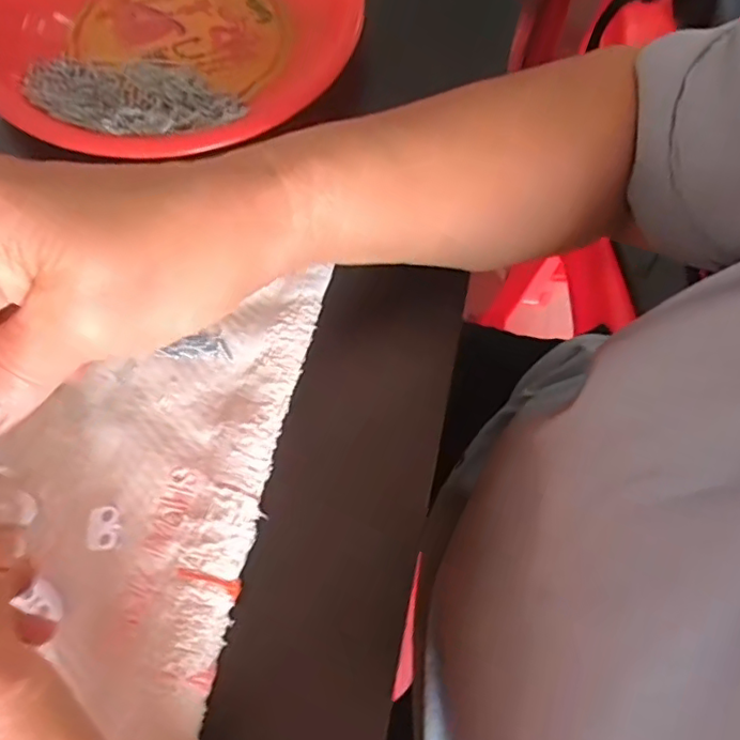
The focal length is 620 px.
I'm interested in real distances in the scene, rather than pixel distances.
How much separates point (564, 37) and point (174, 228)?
1408 millimetres

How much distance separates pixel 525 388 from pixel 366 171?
27.8cm

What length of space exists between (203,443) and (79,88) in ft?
0.77

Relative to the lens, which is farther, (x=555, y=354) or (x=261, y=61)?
(x=555, y=354)

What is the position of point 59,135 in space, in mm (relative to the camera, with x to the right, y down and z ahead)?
(-165, -124, 337)

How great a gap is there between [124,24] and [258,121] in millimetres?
134

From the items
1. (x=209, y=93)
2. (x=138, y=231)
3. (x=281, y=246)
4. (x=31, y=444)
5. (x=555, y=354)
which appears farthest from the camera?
(x=555, y=354)

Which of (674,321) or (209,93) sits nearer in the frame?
(674,321)

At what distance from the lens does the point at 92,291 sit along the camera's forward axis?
0.17m

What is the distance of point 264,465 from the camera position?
0.27 m

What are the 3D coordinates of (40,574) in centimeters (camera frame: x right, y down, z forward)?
(-13.4, 8.4, 25.5)

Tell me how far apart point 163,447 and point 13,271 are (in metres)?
0.13

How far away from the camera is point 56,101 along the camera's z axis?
1.162 ft

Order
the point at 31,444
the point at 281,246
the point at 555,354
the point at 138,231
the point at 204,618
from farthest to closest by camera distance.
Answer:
the point at 555,354 > the point at 31,444 > the point at 204,618 > the point at 281,246 > the point at 138,231

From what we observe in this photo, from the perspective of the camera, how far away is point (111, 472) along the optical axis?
276mm

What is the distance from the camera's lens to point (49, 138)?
1.111ft

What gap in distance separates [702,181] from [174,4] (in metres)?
0.34

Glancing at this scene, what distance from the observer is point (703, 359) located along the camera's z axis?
0.734 ft

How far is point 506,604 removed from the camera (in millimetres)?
283

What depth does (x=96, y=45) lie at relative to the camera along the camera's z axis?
1.275ft

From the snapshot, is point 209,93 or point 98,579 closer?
point 98,579

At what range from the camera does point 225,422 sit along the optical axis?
27.9 cm

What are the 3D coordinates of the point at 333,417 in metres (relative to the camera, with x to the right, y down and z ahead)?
(-0.023, 0.031, 0.399)
